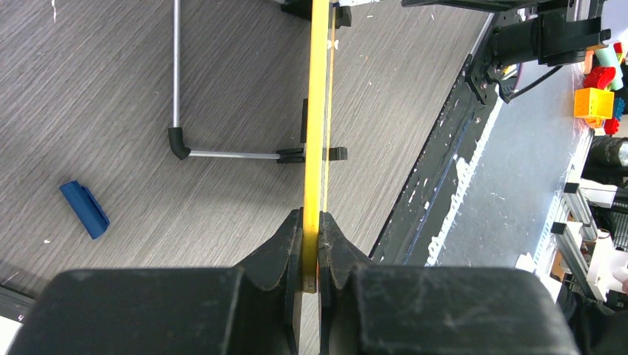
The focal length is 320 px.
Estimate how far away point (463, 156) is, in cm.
50.5
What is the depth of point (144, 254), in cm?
25.1
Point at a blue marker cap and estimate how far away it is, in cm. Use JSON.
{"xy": [84, 210], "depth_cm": 21.8}
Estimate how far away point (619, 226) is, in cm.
309.7
